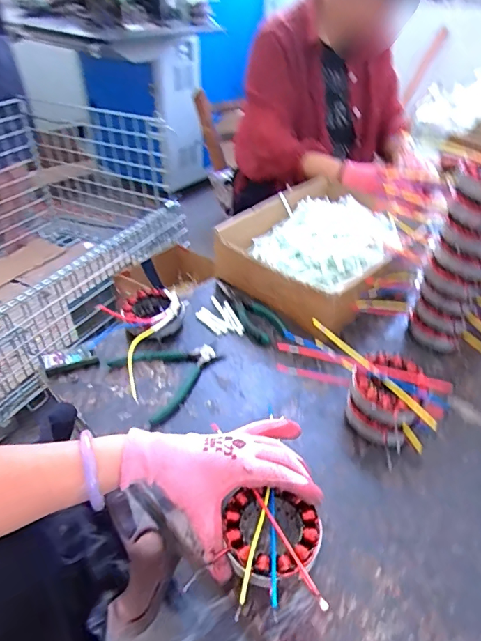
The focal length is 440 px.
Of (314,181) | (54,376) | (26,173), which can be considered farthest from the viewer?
(26,173)

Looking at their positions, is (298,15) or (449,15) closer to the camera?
(298,15)

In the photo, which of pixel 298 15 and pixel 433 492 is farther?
pixel 298 15

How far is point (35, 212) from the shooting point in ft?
5.56

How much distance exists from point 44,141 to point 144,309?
1.21 m

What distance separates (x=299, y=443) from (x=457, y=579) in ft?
0.65

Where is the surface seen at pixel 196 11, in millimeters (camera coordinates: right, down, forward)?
(-172, -1219, 1724)

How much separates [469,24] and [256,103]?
117.0cm

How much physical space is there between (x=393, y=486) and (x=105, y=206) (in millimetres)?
1505

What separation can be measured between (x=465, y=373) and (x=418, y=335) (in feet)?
0.28

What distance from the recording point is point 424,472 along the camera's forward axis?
0.48 meters

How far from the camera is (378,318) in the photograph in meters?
0.69

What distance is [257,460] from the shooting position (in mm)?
394

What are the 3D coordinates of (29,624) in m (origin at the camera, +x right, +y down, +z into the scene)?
(-0.181, 0.261, 0.387)

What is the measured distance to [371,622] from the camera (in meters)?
0.37

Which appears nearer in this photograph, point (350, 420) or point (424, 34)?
point (350, 420)

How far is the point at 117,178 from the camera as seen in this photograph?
4.953 feet

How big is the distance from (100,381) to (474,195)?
50.7 centimetres

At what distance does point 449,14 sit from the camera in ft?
5.34

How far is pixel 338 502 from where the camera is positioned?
455mm

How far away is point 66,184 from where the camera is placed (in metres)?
1.68

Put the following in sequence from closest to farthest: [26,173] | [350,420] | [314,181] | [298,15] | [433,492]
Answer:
1. [433,492]
2. [350,420]
3. [314,181]
4. [298,15]
5. [26,173]

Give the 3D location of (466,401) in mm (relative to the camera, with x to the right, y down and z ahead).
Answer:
(294, 105, 562)
